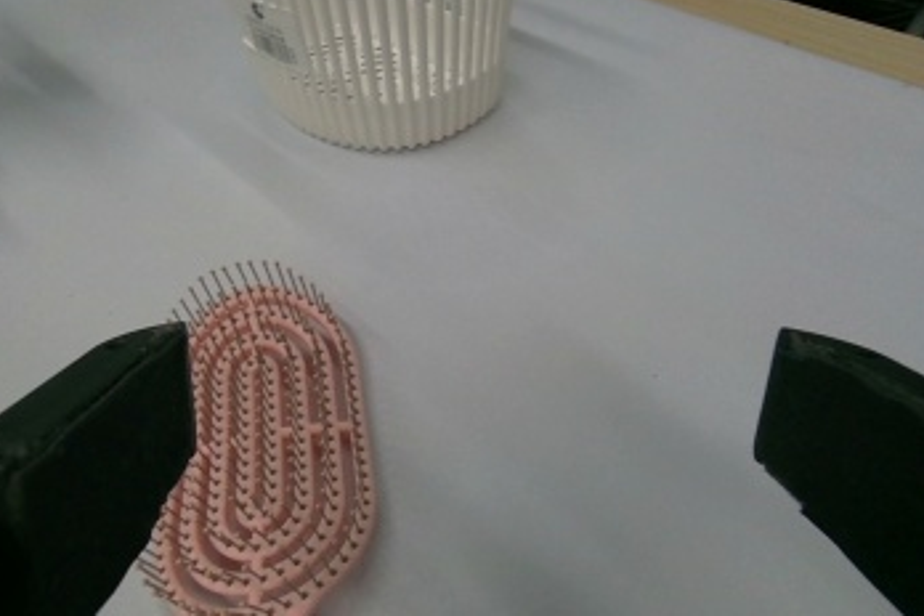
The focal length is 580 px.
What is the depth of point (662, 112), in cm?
30.2
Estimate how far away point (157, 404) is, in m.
0.076
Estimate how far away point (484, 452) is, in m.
0.200
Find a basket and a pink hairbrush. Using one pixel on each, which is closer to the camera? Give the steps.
Basket: at (375, 51), depth ≈ 25.1 cm
Pink hairbrush: at (266, 521), depth ≈ 17.7 cm
Comparison: 17.7 < 25.1
Closer: pink hairbrush
